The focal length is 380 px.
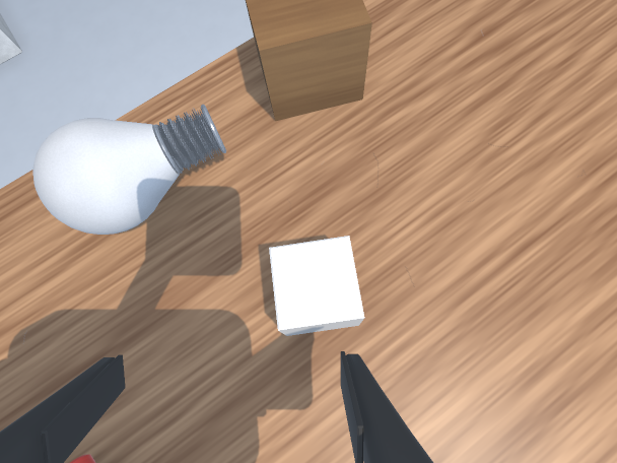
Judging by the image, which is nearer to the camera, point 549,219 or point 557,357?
point 557,357

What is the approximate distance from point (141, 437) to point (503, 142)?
0.749 ft

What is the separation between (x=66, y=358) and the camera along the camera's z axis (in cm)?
17.8

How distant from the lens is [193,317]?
181 mm

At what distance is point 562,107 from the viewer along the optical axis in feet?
0.681

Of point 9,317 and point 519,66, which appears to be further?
point 519,66

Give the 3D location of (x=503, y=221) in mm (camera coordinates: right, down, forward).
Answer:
(97, -5, 188)

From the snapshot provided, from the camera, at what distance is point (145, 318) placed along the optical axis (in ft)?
0.598

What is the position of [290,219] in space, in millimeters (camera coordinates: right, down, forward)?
(-9, -6, 195)

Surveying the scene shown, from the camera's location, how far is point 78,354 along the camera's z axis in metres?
0.178

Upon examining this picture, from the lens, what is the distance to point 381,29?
0.233 meters

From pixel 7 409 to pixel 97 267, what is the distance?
7.3 cm

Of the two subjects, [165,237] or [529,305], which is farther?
[165,237]

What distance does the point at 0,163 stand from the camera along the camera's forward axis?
1086 millimetres

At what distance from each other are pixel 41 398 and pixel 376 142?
20.8 cm

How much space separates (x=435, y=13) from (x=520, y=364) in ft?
0.674

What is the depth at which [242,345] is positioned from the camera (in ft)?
0.576
